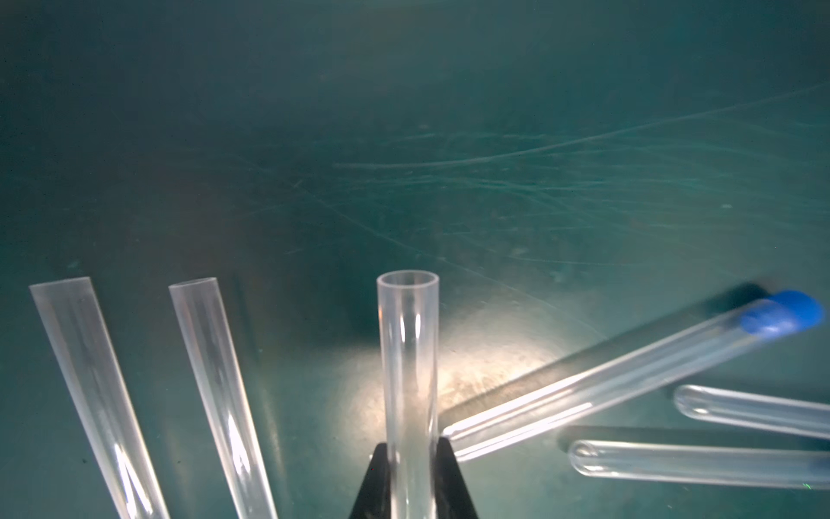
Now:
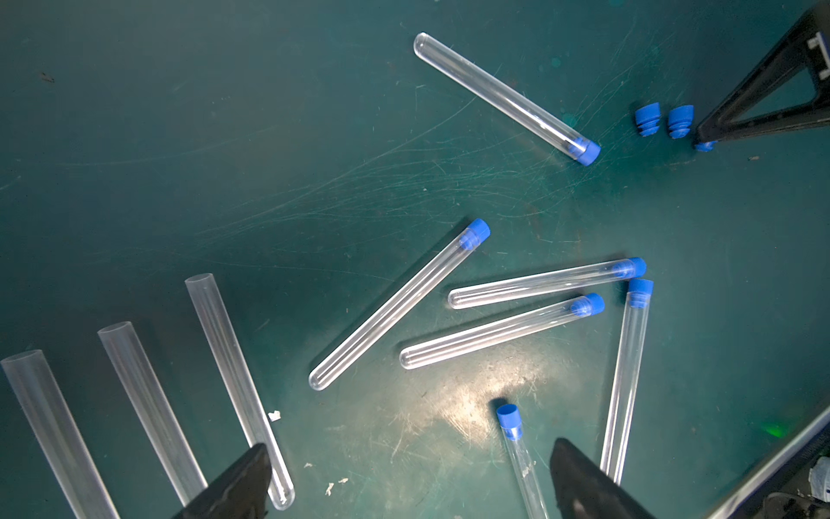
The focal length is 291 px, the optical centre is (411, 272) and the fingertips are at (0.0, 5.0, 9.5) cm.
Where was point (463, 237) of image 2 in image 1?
[760, 313]
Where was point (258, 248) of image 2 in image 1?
[426, 222]
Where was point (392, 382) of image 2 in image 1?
[541, 473]
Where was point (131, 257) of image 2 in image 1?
[232, 177]
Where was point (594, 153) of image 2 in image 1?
out of view
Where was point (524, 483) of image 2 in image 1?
out of view
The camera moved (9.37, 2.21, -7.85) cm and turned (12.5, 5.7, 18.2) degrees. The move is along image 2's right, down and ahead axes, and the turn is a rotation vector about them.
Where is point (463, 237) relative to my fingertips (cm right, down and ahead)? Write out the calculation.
Same point in image 1: (760, 313)
Lens distortion: small
With the camera's turn undone = (760, 313) rotated by (-12.5, -5.7, -18.2) degrees = (706, 272)
Parallax in x = 706 - 463 = 243 px
Pixels from centre = 706 - 411 = 295 px
Depth = (focal length * move right - pixels from centre * move ahead) / parallax = (291 * 9.37 - 295 * (-7.85)) / 243 = (2726.67 - (-2315.75)) / 243 = 5042.42 / 243 = 20.8 cm
Right of the camera ~ 3.8 cm
Down from the camera ~ -2.3 cm
From the fingertips = (right, down, depth) - fingertips = (3.8, -2.3, 20.8) - (0.0, 5.0, 9.5) = (3.8, -7.3, 11.3) cm
Between the fingers? no
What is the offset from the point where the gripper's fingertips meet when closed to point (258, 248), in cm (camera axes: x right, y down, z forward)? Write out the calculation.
Same point in image 1: (426, 222)
Lens distortion: small
With the camera's turn undone = (426, 222) rotated by (-12.5, -5.7, -18.2) degrees = (391, 287)
Parallax in x = 391 - 258 = 133 px
Pixels from centre = 391 - 411 = -20 px
Depth = (focal length * move right - pixels from centre * move ahead) / parallax = (291 * 9.37 - (-20) * (-7.85)) / 133 = (2726.67 - 157) / 133 = 2569.67 / 133 = 19.3 cm
Right of the camera = (x - centre x) * depth / focal length = (258 - 411) * 19.3 / 291 = -10.1 cm
Down from the camera = (y - centre y) * depth / focal length = (248 - 272) * 19.3 / 291 = -1.6 cm
From the fingertips = (right, down, depth) - fingertips = (-10.1, -1.6, 19.3) - (0.0, 5.0, 9.5) = (-10.1, -6.6, 9.8) cm
Between the fingers? no
